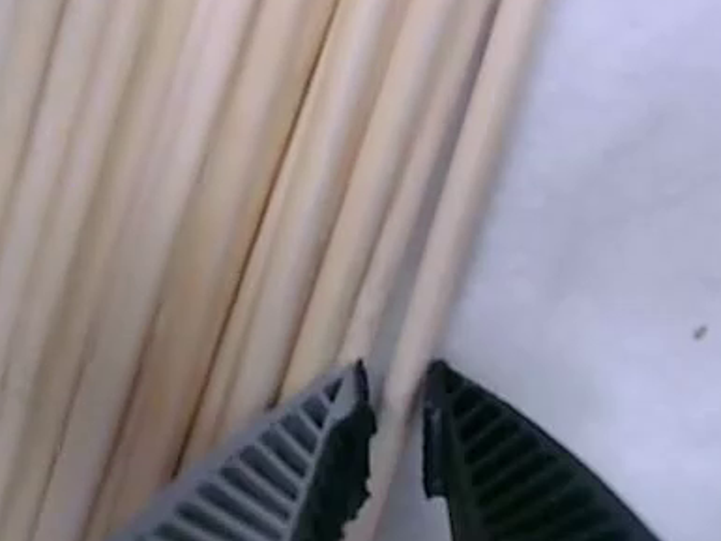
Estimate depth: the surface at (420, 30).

It's roughly 118 mm from the lens.

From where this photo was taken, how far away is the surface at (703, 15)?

The depth is 111 mm.

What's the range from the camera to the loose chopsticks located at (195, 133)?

Close to 126 mm.

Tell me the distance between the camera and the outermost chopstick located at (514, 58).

Around 116 mm.

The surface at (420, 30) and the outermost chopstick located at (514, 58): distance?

Looks like 14 mm.

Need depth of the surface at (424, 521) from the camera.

The surface at (424, 521) sits about 136 mm away.

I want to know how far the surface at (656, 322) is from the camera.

121 mm, roughly.

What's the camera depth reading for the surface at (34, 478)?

I'd estimate 145 mm.

